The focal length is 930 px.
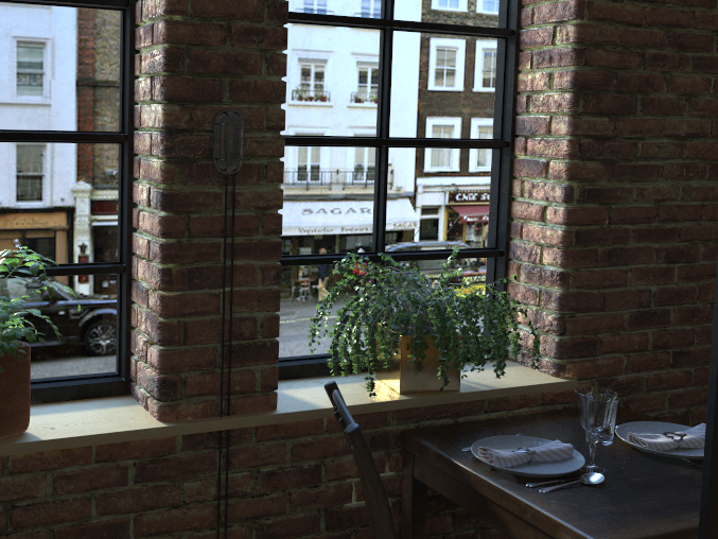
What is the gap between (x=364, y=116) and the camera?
272 cm

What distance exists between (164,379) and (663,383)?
64.2 inches

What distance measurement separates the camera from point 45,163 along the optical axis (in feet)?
7.49

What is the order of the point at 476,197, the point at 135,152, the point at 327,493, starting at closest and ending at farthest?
1. the point at 135,152
2. the point at 327,493
3. the point at 476,197

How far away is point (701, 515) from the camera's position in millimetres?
1172

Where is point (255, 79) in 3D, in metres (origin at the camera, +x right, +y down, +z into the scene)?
(-0.25, -0.46, 2.23)

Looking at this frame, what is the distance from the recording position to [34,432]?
6.95 ft

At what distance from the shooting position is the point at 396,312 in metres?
2.64

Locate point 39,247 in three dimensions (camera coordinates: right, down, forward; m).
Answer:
(-0.81, -0.05, 2.31)

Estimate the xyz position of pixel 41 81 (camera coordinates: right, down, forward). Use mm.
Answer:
(-792, -469, 2249)

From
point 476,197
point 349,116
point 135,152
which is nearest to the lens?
point 135,152

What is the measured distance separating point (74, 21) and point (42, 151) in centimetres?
34

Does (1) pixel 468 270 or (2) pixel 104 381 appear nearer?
(2) pixel 104 381

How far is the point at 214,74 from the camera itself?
218 centimetres

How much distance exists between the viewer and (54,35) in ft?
7.37

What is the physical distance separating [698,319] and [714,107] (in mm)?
665

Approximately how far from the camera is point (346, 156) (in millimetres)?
2709

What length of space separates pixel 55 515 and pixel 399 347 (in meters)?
0.98

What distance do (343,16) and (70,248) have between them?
0.99m

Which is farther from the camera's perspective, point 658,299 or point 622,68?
point 658,299

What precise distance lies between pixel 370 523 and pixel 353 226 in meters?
0.85

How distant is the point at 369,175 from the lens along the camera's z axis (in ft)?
9.05

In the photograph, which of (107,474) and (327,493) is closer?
(107,474)
